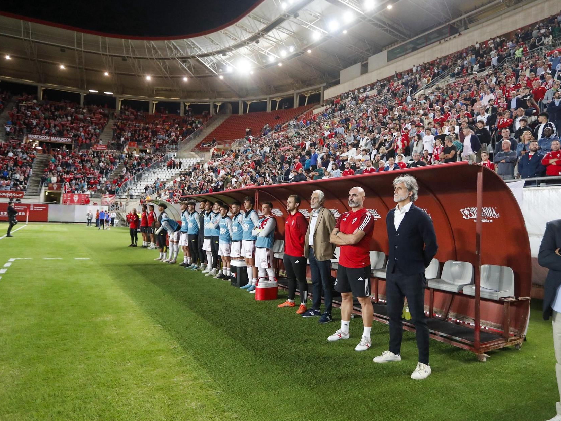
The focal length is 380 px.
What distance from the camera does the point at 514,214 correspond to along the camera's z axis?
16.8ft

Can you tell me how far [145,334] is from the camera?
5.51 meters

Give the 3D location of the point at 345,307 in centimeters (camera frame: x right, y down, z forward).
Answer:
(91, 135, 533)

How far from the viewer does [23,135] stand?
142 ft

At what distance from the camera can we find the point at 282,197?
977 cm

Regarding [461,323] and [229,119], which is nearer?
[461,323]

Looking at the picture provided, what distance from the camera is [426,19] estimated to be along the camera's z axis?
90.6 feet

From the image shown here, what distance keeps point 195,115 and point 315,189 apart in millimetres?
47311

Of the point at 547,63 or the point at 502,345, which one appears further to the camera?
the point at 547,63

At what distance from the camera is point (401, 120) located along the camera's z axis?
16.6m

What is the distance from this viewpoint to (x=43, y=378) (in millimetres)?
3998

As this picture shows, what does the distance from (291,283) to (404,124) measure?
1100 cm

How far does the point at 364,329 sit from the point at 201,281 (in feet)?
19.0

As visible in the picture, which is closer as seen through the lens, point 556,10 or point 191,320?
point 191,320

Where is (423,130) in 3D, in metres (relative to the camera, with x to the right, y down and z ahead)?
(5.08, -2.82, 13.24)

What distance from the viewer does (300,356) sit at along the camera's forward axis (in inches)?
183

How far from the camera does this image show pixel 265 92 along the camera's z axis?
47.4 metres

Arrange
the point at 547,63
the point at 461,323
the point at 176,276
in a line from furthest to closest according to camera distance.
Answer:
1. the point at 547,63
2. the point at 176,276
3. the point at 461,323

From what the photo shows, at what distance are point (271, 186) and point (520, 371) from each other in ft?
19.0

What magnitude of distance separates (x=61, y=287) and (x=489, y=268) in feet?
28.0

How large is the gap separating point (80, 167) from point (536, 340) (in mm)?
43956

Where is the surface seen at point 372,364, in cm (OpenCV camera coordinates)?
(107, 179, 441)

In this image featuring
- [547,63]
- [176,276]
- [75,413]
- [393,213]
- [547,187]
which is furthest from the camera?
[547,63]
